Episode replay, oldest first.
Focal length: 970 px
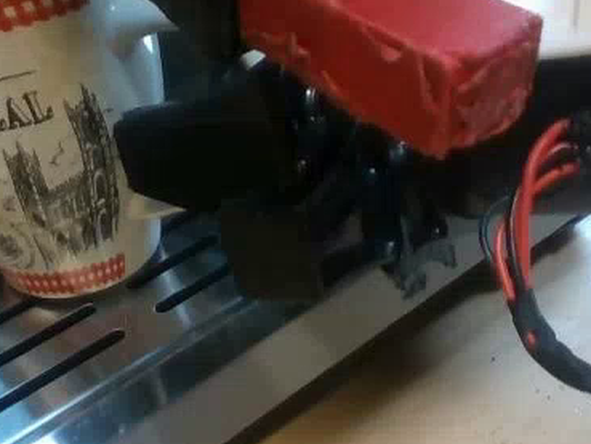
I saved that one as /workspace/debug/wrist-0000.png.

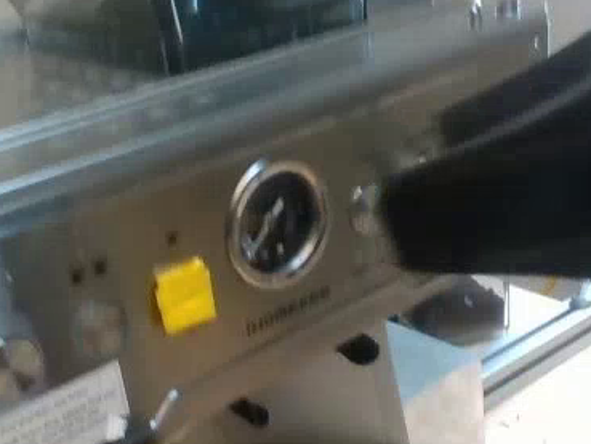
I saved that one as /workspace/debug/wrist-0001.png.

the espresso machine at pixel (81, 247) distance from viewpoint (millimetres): 288
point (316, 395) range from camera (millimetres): 516
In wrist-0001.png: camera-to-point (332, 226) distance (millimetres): 360
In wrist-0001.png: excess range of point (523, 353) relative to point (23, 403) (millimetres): 460
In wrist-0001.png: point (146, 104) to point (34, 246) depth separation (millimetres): 47
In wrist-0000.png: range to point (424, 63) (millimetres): 134
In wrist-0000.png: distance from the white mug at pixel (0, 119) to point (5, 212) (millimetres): 33
